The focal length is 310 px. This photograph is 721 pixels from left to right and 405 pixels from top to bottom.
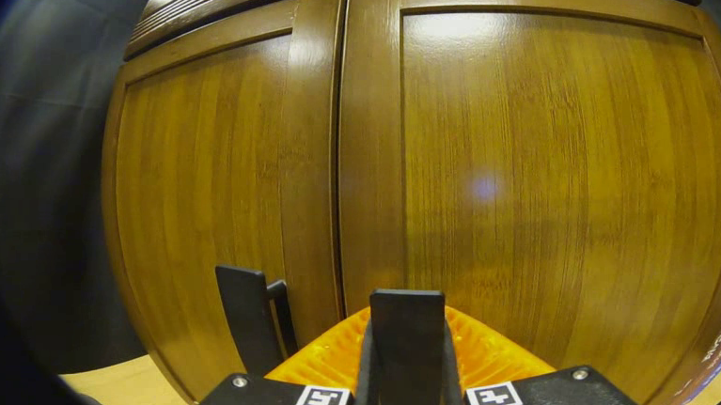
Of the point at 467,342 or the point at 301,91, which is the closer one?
the point at 467,342

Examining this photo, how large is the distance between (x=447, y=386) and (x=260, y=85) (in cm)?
20.1

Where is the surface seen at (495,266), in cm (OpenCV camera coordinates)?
(6.7, 3.8, 13.7)

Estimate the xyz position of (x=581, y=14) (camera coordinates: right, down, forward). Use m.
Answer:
(0.126, -0.122, 0.105)

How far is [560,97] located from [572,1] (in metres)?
0.078

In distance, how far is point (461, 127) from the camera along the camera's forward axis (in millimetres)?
138

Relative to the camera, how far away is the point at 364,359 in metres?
0.100

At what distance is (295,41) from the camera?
0.163 m

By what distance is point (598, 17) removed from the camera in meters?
0.101

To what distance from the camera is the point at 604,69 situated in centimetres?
10.6

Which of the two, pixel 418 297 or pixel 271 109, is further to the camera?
pixel 271 109

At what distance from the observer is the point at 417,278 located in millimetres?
151

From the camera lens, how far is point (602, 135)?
0.113m

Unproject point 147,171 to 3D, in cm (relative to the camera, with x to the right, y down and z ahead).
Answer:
(-18.9, -2.3, 21.3)

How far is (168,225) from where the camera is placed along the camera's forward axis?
0.209m

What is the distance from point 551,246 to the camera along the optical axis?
12.7cm

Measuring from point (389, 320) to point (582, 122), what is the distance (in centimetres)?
14.3

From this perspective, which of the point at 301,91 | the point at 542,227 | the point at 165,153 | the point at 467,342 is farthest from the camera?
the point at 165,153

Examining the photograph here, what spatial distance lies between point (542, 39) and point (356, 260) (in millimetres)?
172

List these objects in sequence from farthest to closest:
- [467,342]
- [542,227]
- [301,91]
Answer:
[301,91] > [542,227] > [467,342]

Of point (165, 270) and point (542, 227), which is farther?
point (165, 270)

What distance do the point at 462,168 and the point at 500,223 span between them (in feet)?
0.119

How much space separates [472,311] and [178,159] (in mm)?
231
